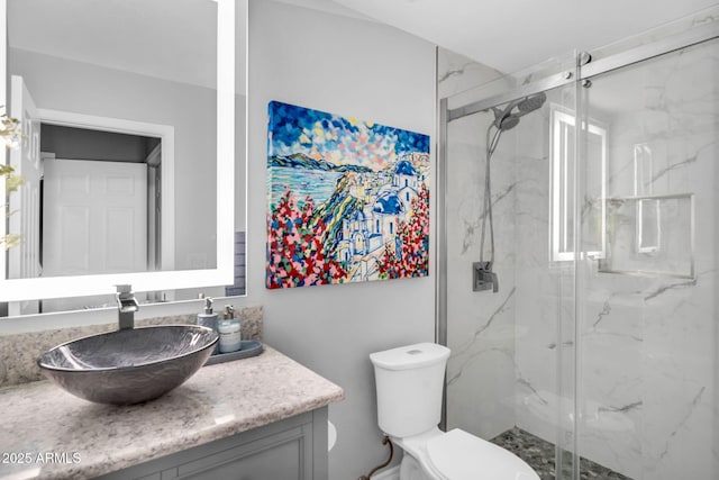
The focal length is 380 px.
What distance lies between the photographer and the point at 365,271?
1873 mm

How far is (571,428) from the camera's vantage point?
1.72 metres

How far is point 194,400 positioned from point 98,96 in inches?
40.8

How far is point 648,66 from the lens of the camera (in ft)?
5.17

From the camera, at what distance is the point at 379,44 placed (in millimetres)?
1942

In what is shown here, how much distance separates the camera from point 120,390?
2.83 ft

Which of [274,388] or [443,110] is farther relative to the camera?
[443,110]

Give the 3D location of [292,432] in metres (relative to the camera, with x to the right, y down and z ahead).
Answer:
(-0.17, 0.50, 0.99)

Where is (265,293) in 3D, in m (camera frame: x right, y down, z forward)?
(-0.39, 0.22, 1.59)

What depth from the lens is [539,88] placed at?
179 cm

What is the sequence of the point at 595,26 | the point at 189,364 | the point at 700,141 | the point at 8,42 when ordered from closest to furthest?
1. the point at 189,364
2. the point at 8,42
3. the point at 700,141
4. the point at 595,26

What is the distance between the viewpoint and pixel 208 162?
59.1 inches

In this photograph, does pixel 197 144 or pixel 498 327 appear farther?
pixel 498 327

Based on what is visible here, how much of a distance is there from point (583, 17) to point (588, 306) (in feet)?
4.59

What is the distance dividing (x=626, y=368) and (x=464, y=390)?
0.78 m

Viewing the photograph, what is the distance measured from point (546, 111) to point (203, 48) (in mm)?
1495

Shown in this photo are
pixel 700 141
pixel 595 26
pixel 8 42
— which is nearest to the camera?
pixel 8 42

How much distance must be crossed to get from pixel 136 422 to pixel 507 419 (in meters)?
1.72

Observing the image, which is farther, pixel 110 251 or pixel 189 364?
pixel 110 251

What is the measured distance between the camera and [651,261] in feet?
5.44

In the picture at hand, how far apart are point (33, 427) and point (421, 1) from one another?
6.74 ft

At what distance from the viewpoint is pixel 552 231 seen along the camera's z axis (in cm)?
176

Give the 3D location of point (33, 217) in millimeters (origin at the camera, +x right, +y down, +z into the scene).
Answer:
(-1006, -69, 1186)
